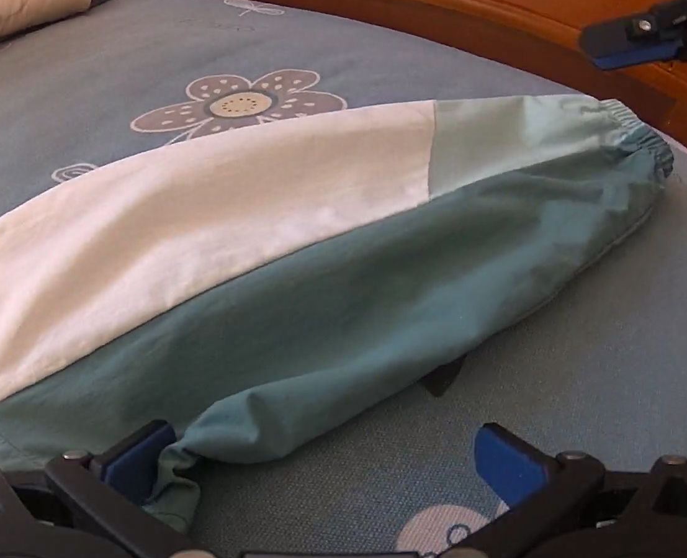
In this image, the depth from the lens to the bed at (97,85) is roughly 0.37 metres.
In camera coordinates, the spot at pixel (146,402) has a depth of 0.14 metres.
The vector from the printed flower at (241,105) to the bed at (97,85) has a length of 0.16 metres.
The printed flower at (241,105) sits 0.34 metres from the camera.
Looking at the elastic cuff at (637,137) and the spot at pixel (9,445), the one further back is the elastic cuff at (637,137).
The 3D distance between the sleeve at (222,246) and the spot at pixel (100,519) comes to 0.14 metres.
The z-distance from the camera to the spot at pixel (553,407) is 0.17 metres.
